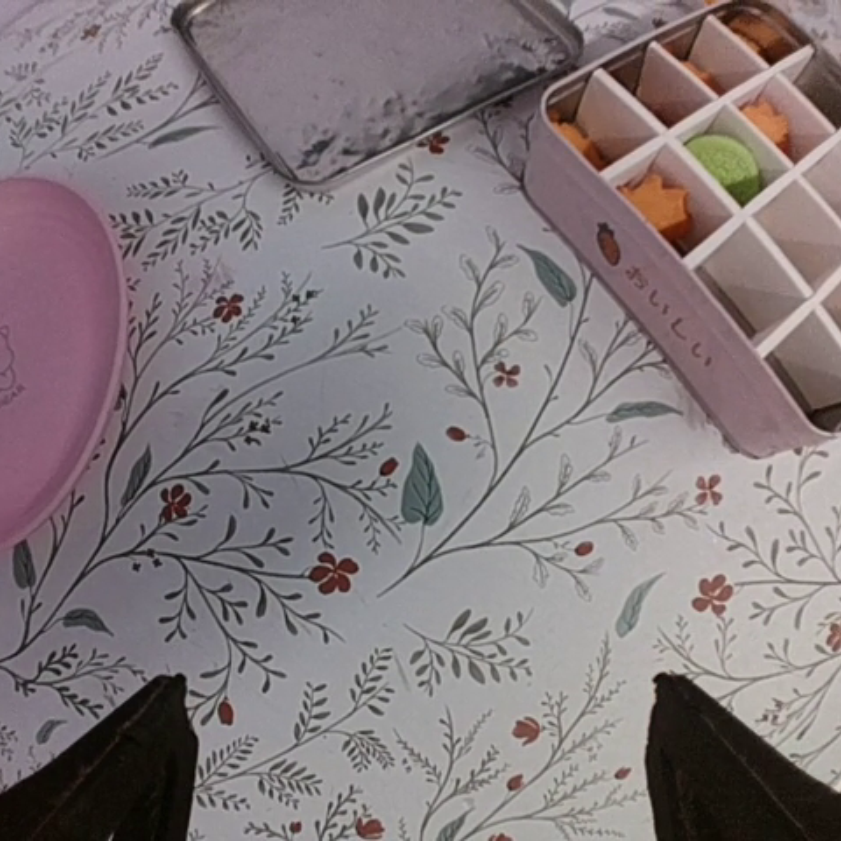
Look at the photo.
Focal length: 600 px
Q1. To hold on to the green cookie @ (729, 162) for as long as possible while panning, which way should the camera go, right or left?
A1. right

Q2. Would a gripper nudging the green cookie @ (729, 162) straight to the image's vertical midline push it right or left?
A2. left

